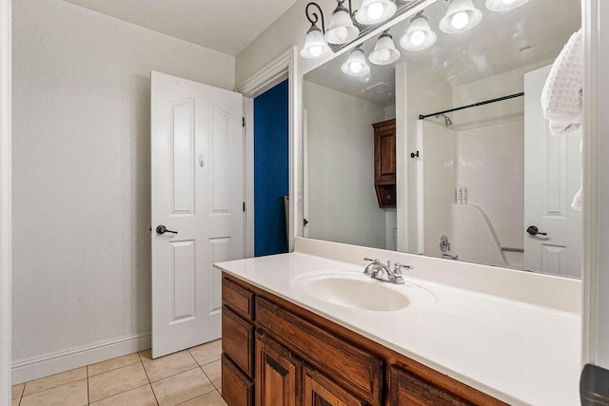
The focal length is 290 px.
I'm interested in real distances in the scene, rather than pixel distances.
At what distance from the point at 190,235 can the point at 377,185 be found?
1505 millimetres

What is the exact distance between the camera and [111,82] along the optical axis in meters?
2.08

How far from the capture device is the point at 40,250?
72.7 inches

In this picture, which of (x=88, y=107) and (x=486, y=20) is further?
(x=88, y=107)

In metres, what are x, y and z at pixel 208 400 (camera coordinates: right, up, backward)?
(-0.54, -1.12, -1.62)

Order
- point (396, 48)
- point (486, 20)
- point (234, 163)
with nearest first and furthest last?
1. point (486, 20)
2. point (396, 48)
3. point (234, 163)

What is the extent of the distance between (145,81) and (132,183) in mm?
799

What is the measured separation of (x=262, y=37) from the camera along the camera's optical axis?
2238mm

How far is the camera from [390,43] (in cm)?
134

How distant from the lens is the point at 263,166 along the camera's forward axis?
2.79 meters

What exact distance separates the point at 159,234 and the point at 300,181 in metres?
1.10

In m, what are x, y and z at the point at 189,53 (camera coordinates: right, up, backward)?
(-0.96, 1.25, -2.40)

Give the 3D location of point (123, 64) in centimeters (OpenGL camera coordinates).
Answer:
(-134, 102, -212)

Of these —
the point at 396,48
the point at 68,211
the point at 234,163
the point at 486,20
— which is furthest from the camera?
the point at 234,163

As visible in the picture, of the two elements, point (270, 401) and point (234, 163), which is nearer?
point (270, 401)

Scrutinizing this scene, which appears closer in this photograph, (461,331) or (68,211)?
(461,331)

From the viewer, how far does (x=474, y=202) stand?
1068 millimetres

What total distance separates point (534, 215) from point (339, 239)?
0.90m

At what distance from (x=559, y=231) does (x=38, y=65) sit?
2824 mm

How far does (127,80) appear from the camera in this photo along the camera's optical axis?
7.02ft

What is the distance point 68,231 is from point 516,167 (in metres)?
2.51

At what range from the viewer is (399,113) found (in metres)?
1.34

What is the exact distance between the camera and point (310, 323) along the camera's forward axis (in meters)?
0.92
